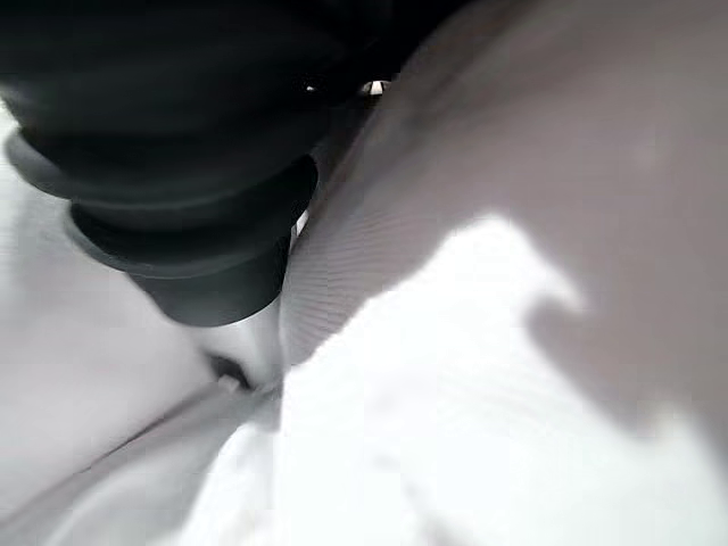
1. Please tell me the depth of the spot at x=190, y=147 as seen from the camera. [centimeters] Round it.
6 cm
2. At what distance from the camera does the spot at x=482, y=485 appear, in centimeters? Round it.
7 cm
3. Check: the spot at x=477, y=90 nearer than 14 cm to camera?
yes
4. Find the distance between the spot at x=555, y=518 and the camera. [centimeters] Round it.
7 cm
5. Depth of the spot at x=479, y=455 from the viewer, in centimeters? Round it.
7 cm
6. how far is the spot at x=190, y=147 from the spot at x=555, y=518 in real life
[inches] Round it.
4 in
